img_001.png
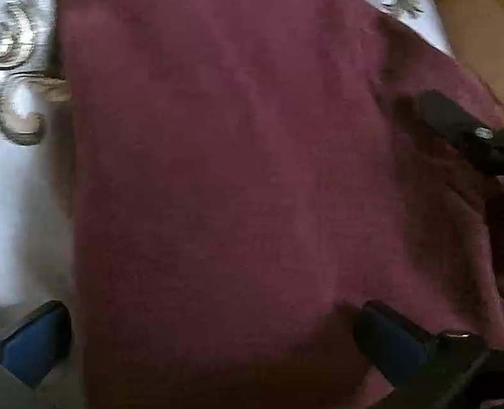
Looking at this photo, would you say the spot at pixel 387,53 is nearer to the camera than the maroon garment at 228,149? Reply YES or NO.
NO
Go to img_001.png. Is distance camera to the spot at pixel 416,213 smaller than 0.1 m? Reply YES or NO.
NO
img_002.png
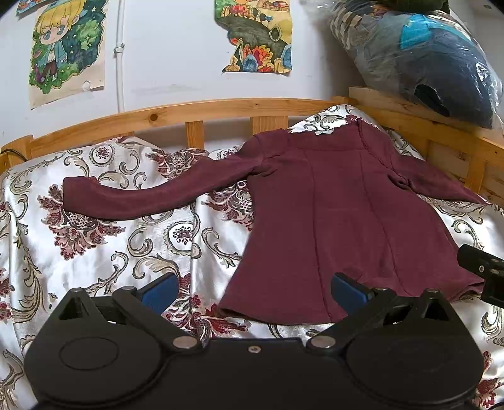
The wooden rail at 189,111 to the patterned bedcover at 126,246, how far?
~0.426 m
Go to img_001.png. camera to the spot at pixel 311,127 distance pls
The camera is 0.190 m from the spot at pixel 311,127.
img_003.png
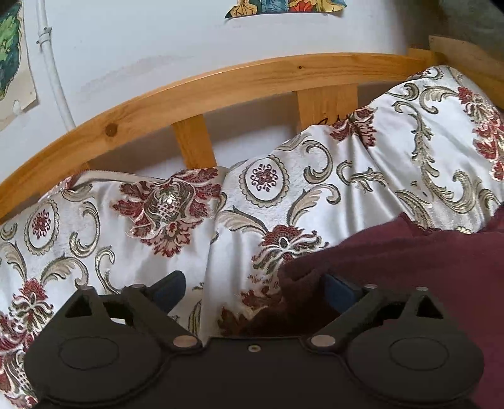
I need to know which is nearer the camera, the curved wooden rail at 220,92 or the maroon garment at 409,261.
The maroon garment, it seems.
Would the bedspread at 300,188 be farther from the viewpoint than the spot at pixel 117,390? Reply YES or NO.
YES
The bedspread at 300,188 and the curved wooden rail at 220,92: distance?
It comes to 0.182 m.
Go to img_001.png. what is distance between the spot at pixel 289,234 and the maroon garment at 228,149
Just about 0.035 m.
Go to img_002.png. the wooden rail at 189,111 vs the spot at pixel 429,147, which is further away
The wooden rail at 189,111 is farther.
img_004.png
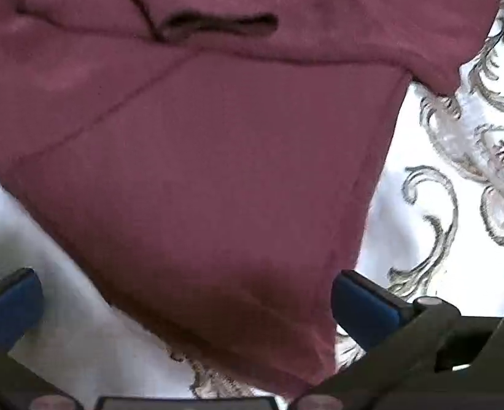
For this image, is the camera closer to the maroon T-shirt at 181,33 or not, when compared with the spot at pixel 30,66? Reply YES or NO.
NO
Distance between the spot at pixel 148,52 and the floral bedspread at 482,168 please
Estimated: 0.208 m.
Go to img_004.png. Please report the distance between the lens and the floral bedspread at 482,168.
Close to 0.251 m.
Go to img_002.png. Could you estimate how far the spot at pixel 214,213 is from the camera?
0.422 m from the camera.
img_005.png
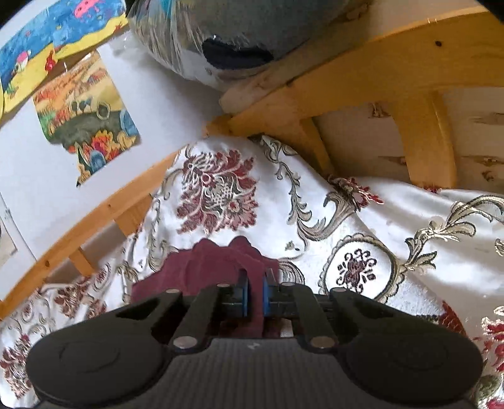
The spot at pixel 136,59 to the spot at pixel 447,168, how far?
It comes to 0.753 m.
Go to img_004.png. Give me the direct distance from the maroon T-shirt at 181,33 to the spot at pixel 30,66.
About 0.089 m.
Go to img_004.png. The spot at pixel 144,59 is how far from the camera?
Roughly 0.235 m from the viewpoint.
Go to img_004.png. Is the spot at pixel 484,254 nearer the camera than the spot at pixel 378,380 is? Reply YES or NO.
NO
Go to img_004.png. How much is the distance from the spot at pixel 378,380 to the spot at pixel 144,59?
Just about 0.214 m.
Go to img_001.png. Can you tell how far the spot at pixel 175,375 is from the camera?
0.134 m.
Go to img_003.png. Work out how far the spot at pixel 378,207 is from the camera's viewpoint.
About 0.218 m from the camera.
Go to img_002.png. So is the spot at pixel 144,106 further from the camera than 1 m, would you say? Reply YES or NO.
NO
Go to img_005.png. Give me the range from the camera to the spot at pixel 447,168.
0.148 m from the camera.
